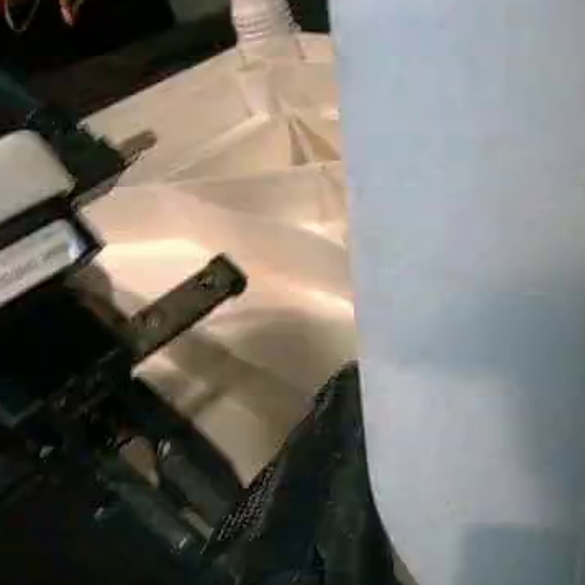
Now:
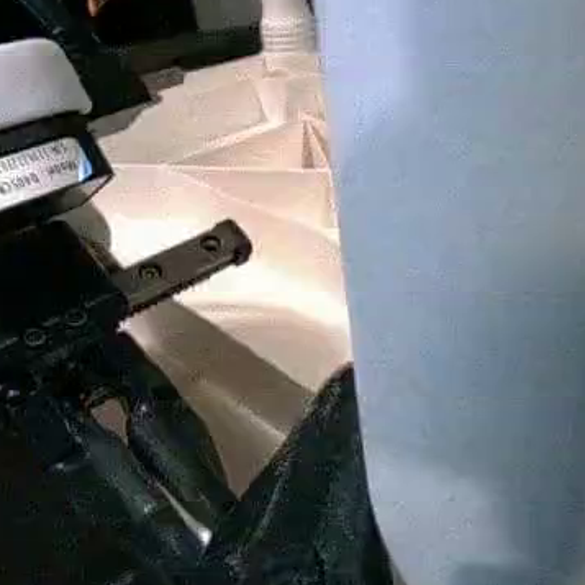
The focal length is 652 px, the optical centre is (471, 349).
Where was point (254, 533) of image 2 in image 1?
on the gripper
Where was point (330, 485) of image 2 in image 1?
on the gripper
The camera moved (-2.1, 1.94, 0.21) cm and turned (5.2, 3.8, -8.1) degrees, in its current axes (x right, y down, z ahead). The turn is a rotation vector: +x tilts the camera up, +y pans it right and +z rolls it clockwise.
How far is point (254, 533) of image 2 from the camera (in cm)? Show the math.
In image 1: it moves with the camera, so can't triangulate
Depth by eye: about 6.3 cm
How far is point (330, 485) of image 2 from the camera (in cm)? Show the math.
In image 1: it moves with the camera, so can't triangulate
Depth by eye: about 6.9 cm
